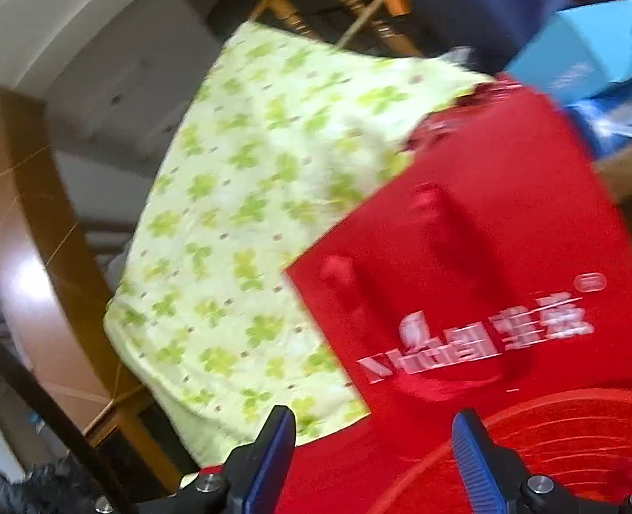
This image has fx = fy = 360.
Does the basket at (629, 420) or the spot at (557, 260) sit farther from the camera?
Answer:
The spot at (557, 260) is further away.
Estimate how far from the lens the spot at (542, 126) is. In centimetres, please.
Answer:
Its depth is about 17.8 cm.
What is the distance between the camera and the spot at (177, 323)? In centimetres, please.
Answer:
The spot at (177, 323) sits about 118.0 cm away.
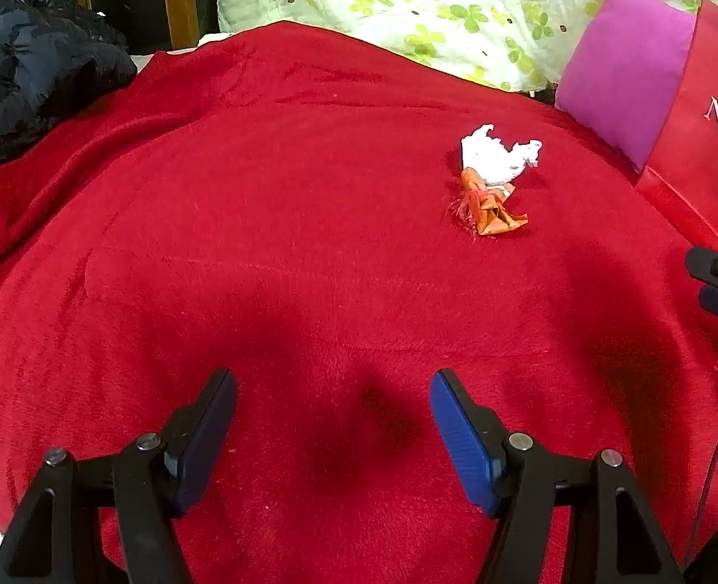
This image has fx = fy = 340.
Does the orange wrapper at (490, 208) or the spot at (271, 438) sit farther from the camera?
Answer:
The orange wrapper at (490, 208) is further away.
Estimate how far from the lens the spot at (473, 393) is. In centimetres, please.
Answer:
Its depth is about 17.0 cm.
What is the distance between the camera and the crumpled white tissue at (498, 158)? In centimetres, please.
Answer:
The crumpled white tissue at (498, 158) sits about 27.3 cm away.
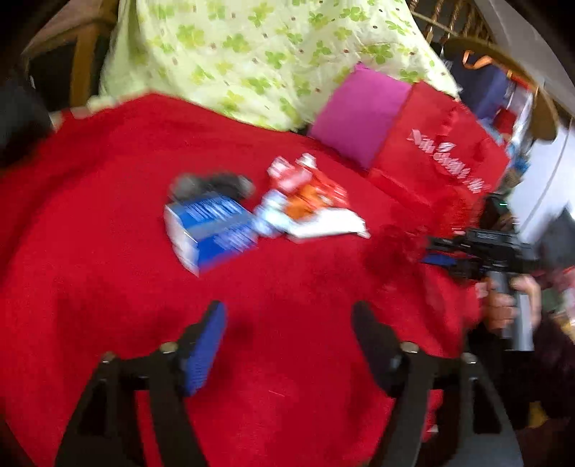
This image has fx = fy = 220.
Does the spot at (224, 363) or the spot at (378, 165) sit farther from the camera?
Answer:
The spot at (378, 165) is further away.
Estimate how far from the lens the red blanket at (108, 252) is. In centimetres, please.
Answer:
Its depth is about 17.3 cm.
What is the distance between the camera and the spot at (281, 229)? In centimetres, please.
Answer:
The spot at (281, 229) sits about 26.8 cm away.
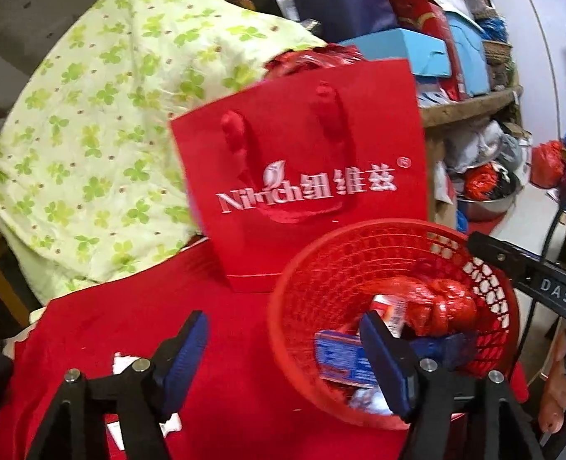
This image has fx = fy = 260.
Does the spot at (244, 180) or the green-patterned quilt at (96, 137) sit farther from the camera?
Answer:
The green-patterned quilt at (96, 137) is further away.
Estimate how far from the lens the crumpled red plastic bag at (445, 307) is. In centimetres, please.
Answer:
Its depth is about 20.6 cm.
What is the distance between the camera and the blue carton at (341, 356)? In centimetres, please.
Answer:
The blue carton at (341, 356) sits about 23.3 cm away.
